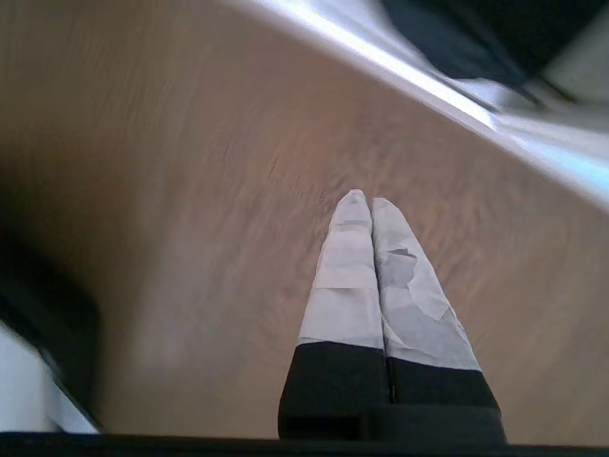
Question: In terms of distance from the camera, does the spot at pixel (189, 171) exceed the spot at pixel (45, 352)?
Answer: yes

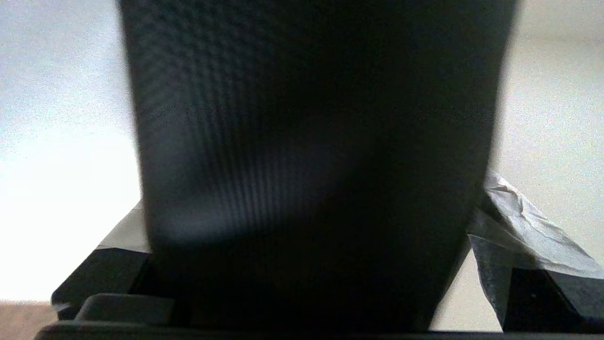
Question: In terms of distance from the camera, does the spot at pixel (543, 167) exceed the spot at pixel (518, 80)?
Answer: no

